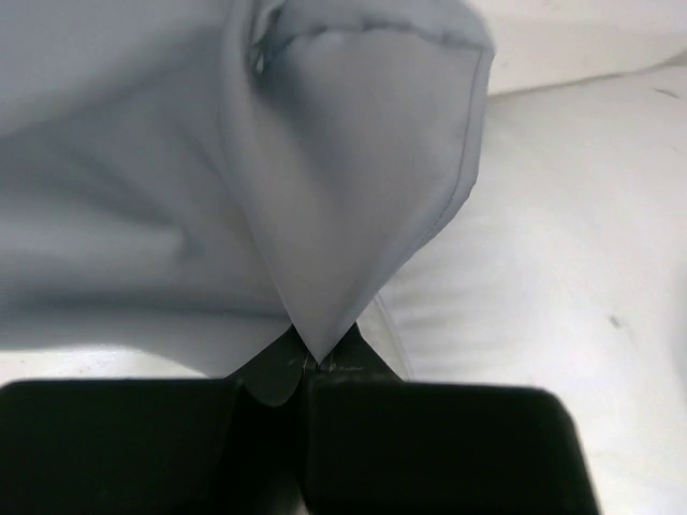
Q: What's the z-distance of the spot at pixel column 78, row 23 from the camera? Use a full sentence.
A: The camera is separated from the spot at pixel column 78, row 23 by 22.9 centimeters.
Q: distance camera the spot at pixel column 193, row 118
Use a full sentence.
A: In this image, the depth of the spot at pixel column 193, row 118 is roughly 24.9 centimeters.
Q: Give the depth of the spot at pixel column 342, row 480 relative to the camera. Use a full sentence.
A: The range from the camera to the spot at pixel column 342, row 480 is 2.9 centimeters.
Q: Please report the distance between the lens and the spot at pixel column 82, row 424. Use a full sentence.
A: Relative to the camera, the spot at pixel column 82, row 424 sits at a depth of 3.2 centimeters.
Q: Given 40 centimeters, is the spot at pixel column 126, row 114 nearer the camera than that?
A: yes
